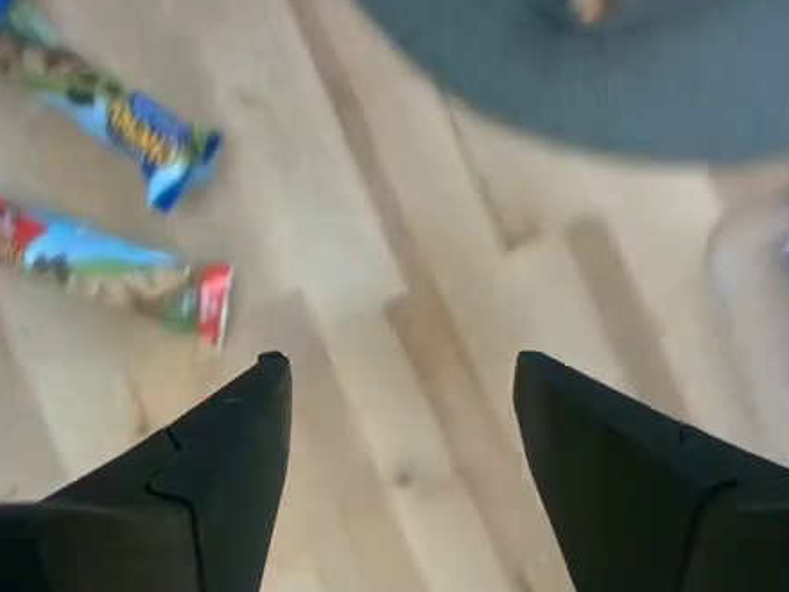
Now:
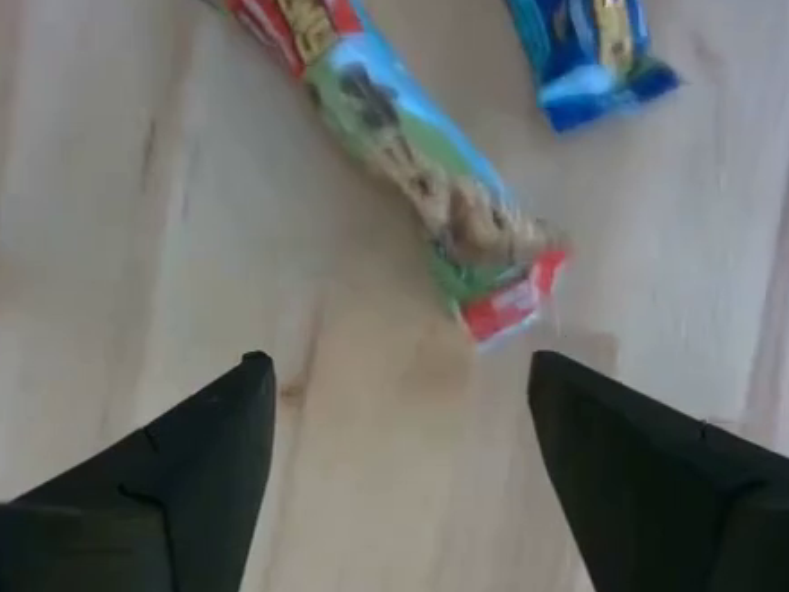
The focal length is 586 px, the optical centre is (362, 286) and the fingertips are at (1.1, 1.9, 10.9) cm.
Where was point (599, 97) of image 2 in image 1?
[180, 179]
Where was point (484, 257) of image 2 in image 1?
[165, 303]
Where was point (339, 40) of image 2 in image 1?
[24, 250]
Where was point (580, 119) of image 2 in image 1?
[173, 198]
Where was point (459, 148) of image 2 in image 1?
[120, 255]
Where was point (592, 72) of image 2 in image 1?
[163, 171]
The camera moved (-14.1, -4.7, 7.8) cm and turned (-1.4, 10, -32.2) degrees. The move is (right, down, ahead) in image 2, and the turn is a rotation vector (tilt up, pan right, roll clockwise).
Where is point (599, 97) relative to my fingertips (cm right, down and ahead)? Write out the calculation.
Same point in image 1: (180, 179)
Lens distortion: small
Corrected for the turn = (180, 179) rotated by (1.4, -10, 32.2) degrees = (162, 42)
Disparity in x = 162 − 599 = -437 px
Pixels from centre = 162 − 362 = -200 px
Depth = (focal length × move right − pixels from centre × move ahead) / disparity = (586 × (-14.1) − (-200) × 7.8) / (-437) = (-8262.6 − (-1560)) / (-437) = -6702.6 / (-437) = 15.3 cm
Right of the camera = (x − centre x) × depth / focal length = (599 − 362) × 15.3 / 586 = 6.2 cm
Down from the camera = (y − centre y) × depth / focal length = (97 − 286) × 15.3 / 586 = -4.9 cm
From the fingertips = (right, down, depth) − fingertips = (6.2, -4.9, 15.3) − (1.1, 1.9, 10.9) = (5.1, -6.8, 4.4) cm
Is that point where the fingertips would close? no
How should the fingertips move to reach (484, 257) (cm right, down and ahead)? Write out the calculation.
Same point in image 1: (165, 303)
Lens distortion: small
Corrected for the turn = (165, 303) rotated by (1.4, -10, 32.2) degrees = (76, 145)
Disparity in x = 76 − 484 = -408 px
Pixels from centre = 76 − 362 = -286 px
Depth = (focal length × move right − pixels from centre × move ahead) / disparity = (586 × (-14.1) − (-286) × 7.8) / (-408) = (-8262.6 − (-2230.8)) / (-408) = -6031.8 / (-408) = 14.8 cm
Right of the camera = (x − centre x) × depth / focal length = (484 − 362) × 14.8 / 586 = 3.1 cm
Down from the camera = (y − centre y) × depth / focal length = (257 − 286) × 14.8 / 586 = -0.7 cm
From the fingertips = (right, down, depth) − fingertips = (3.1, -0.7, 14.8) − (1.1, 1.9, 10.9) = (2.0, -2.6, 3.9) cm
Is that point where the fingertips would close? no
